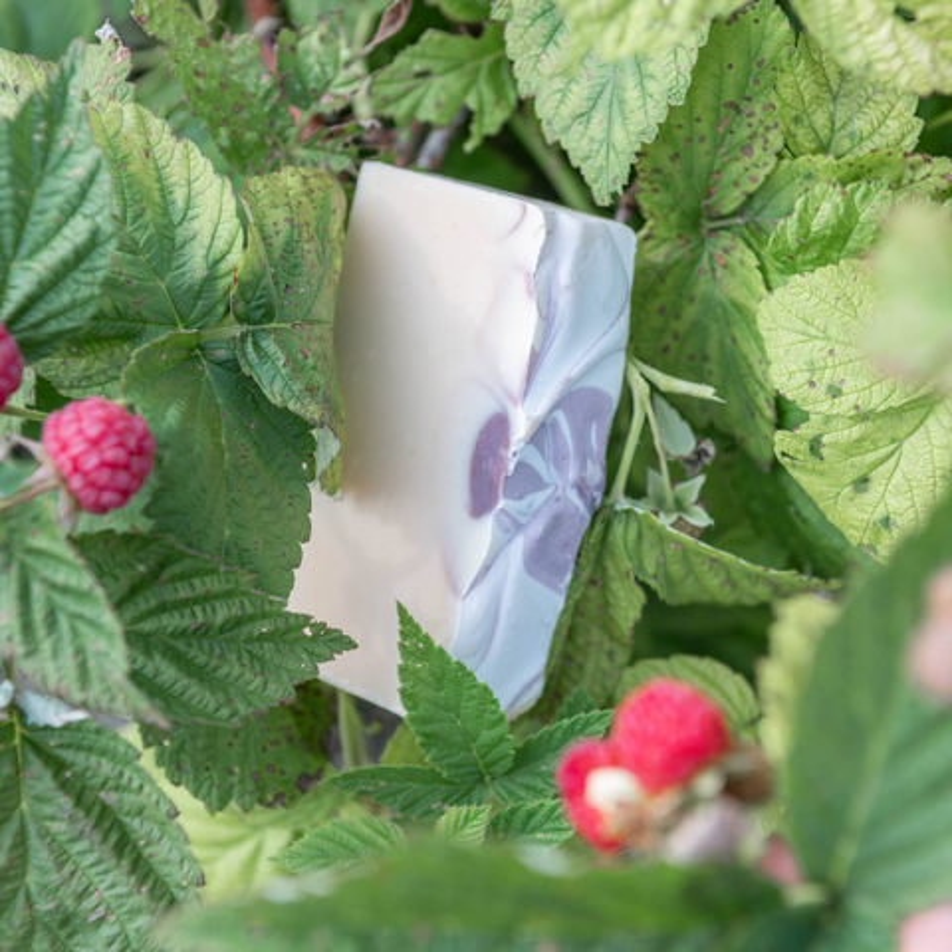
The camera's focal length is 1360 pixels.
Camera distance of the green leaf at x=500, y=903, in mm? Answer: The green leaf at x=500, y=903 is at a depth of 174 mm.
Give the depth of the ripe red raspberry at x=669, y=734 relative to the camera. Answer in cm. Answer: Seen from the camera, the ripe red raspberry at x=669, y=734 lies at a depth of 18.5 cm.
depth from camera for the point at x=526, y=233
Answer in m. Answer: The point at x=526, y=233 appears at a camera distance of 0.275 m.
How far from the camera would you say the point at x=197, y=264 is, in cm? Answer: The distance from the camera to the point at x=197, y=264 is 26.1 cm.
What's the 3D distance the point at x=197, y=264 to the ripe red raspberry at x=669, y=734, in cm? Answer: The point at x=197, y=264 and the ripe red raspberry at x=669, y=734 sit about 13.4 cm from each other.
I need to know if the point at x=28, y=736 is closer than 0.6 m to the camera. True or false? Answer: True.
